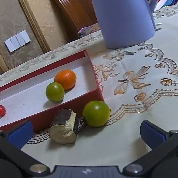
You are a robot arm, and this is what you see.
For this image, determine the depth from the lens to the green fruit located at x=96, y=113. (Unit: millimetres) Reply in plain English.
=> The camera sees the green fruit located at x=96, y=113 at a depth of 192 millimetres.
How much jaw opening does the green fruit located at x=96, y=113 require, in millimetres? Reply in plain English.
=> The breadth of the green fruit located at x=96, y=113 is about 33 millimetres.
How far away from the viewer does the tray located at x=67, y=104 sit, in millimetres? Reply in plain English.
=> From the lens, the tray located at x=67, y=104 is about 217 millimetres away.
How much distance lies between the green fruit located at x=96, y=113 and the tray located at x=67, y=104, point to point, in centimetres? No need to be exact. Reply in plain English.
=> In the real scene, the green fruit located at x=96, y=113 and the tray located at x=67, y=104 are separated by 5 centimetres, point to point.
